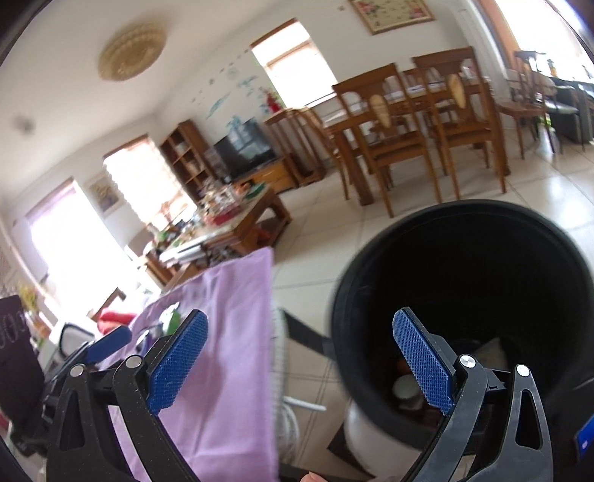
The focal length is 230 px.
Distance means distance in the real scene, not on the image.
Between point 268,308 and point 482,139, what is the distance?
1.694 meters

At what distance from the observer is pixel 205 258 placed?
2152 millimetres

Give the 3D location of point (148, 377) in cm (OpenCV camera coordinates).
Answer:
(-5.2, 4.7, 5.9)

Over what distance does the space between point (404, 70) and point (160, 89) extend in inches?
152.84

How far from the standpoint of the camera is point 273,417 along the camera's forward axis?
15.5 cm

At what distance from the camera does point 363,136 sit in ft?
4.532

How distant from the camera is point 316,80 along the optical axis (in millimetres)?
2798

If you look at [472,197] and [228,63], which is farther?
[228,63]

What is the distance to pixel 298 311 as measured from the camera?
133.5 centimetres

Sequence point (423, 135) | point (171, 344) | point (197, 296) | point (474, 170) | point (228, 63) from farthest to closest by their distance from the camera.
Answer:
point (228, 63)
point (474, 170)
point (423, 135)
point (197, 296)
point (171, 344)

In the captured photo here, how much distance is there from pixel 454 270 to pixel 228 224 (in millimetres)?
1832

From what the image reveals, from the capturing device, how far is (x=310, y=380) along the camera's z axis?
3.003 ft

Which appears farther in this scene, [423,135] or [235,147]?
[235,147]

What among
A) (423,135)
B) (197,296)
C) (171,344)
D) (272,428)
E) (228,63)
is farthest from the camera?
(228,63)

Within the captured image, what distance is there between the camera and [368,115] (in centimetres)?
128.3

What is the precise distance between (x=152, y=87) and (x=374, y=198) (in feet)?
12.565

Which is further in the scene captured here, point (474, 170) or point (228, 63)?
point (228, 63)

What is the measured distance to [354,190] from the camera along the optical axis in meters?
2.322

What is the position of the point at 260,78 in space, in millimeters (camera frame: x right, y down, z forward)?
(-558, -2493, 2927)

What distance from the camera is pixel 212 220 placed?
2.151 metres

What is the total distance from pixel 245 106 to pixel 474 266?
3.878 meters

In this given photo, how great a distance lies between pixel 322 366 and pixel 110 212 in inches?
147.05

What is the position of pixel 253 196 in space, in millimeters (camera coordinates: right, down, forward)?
(-414, -421, 2169)
